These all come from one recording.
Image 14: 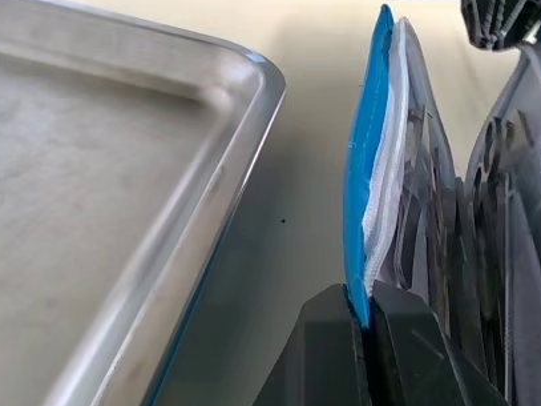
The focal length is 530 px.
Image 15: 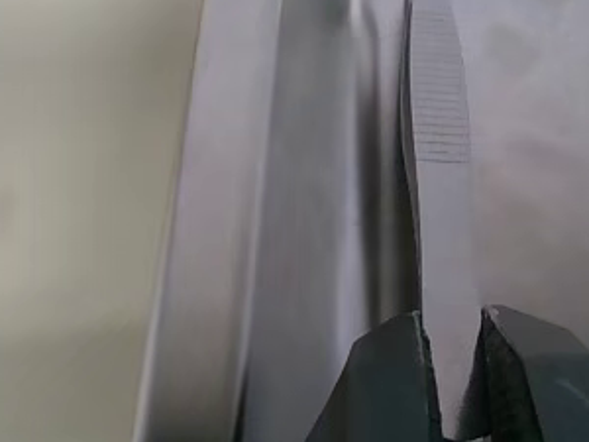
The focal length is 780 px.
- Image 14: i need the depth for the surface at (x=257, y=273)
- The depth is 0.175 metres.
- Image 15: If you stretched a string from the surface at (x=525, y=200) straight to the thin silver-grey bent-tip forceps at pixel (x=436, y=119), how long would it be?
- Roughly 0.022 metres in a straight line.
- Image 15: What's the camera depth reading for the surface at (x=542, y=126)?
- I'd say 0.135 metres.
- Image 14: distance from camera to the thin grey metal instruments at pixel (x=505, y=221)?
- Estimated at 0.159 metres.
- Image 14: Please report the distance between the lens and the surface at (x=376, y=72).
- Roughly 0.142 metres.
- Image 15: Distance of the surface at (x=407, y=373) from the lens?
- Its depth is about 0.074 metres.
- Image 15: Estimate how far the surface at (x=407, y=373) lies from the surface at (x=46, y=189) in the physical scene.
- approx 0.080 metres
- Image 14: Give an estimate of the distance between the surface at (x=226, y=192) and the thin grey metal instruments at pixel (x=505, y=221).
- approx 0.089 metres
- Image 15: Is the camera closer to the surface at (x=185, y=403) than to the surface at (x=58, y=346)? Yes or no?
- Yes.
